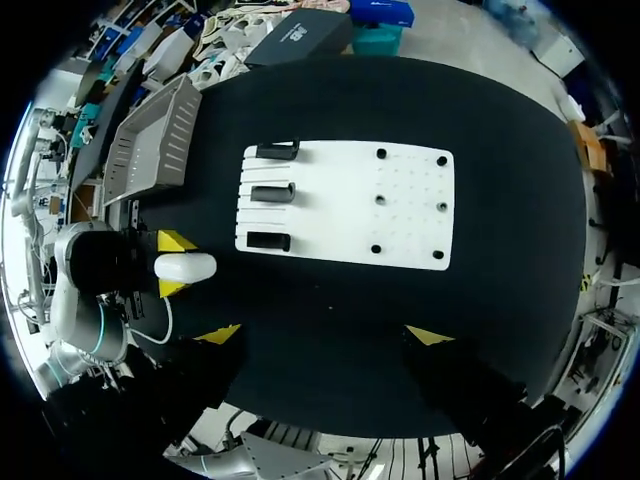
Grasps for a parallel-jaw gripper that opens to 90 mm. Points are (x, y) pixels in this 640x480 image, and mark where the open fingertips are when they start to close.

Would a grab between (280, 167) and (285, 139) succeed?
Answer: Yes

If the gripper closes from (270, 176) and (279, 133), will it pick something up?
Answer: Yes

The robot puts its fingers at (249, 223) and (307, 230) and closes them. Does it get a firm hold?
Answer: No

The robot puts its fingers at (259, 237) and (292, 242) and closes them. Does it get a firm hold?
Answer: No

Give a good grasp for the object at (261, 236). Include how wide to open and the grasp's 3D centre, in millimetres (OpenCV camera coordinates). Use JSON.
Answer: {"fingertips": [[273, 255], [275, 224]], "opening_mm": 42, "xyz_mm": [-67, -15, 275]}

